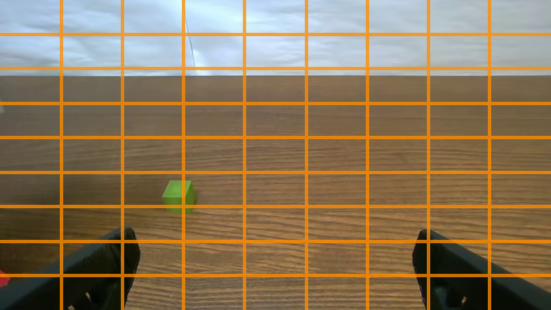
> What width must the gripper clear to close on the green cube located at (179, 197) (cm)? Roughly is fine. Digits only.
4
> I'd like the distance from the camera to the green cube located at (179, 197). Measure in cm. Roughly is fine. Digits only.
31
